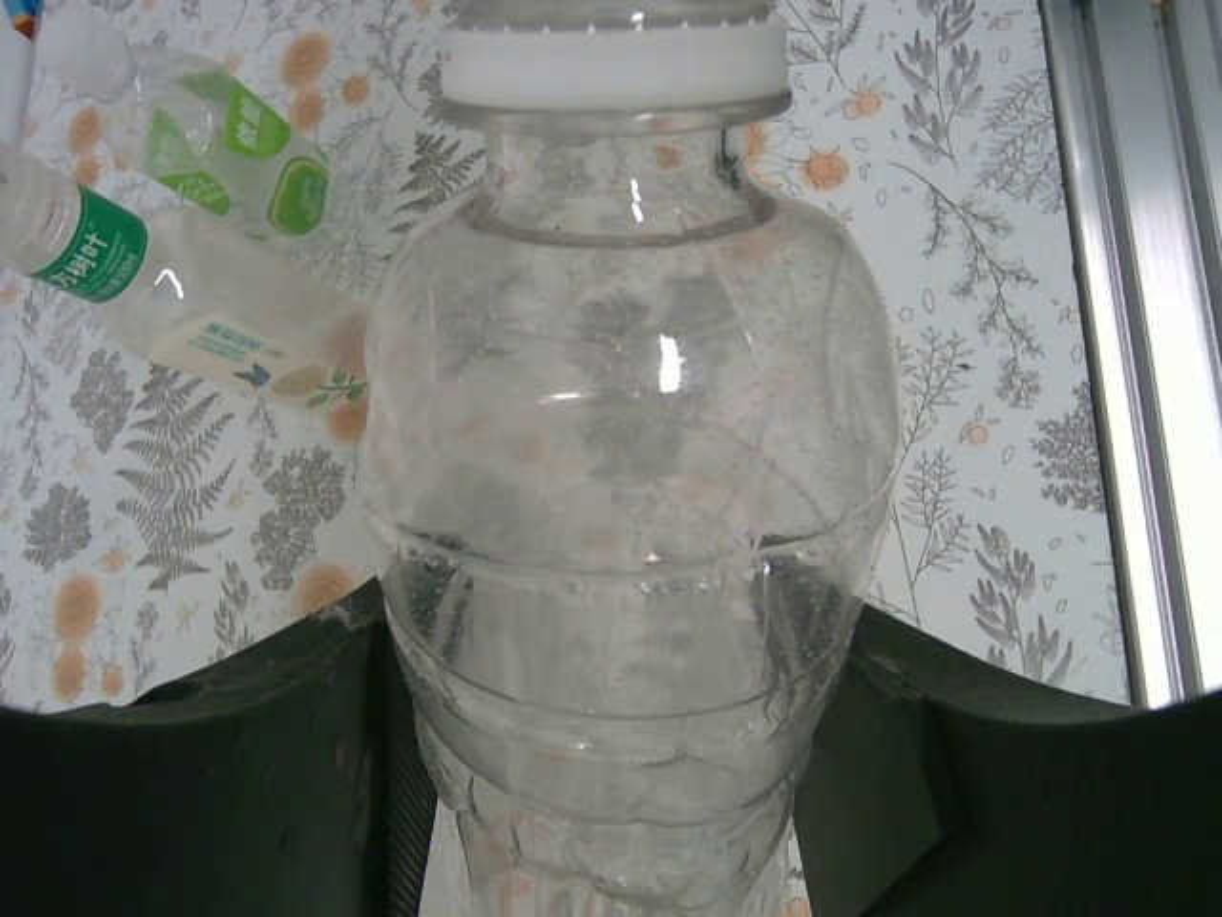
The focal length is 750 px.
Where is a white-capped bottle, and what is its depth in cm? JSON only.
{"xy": [180, 119], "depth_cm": 36.2}
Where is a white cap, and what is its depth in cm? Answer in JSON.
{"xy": [83, 52], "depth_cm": 32.3}
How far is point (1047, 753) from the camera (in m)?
0.052
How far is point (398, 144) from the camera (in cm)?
45.6
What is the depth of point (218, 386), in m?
0.469
